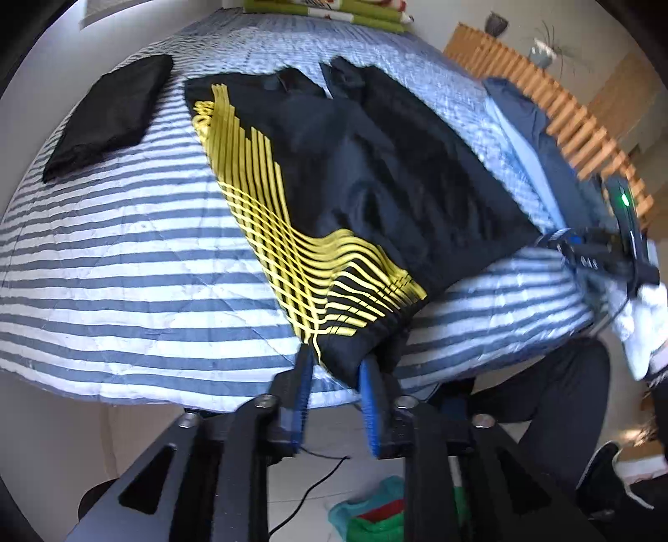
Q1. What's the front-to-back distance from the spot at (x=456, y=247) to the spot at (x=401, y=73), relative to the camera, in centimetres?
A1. Around 23.5 cm.

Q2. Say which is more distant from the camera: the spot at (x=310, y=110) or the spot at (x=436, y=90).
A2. The spot at (x=436, y=90).

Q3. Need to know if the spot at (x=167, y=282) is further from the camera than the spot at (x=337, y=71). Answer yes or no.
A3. No.

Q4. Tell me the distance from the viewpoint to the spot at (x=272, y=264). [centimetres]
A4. Around 20.1 cm.

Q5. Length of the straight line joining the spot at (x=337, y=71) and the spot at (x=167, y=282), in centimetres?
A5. Around 49.1 cm.

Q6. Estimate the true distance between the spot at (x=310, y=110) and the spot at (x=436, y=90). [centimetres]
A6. Around 45.5 cm.

